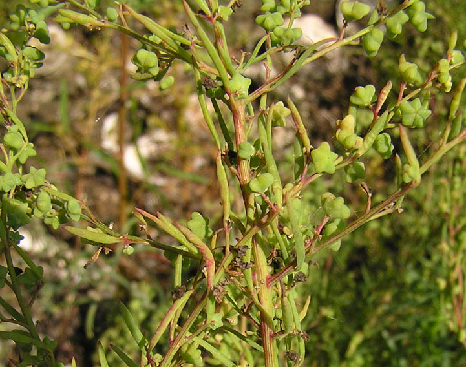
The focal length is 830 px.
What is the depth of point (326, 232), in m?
0.135
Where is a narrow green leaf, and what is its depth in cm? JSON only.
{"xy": [203, 252], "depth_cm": 12.7}
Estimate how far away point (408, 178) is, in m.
0.121
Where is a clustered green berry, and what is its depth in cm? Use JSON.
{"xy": [413, 113], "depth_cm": 13.1}
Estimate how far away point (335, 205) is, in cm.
13.0
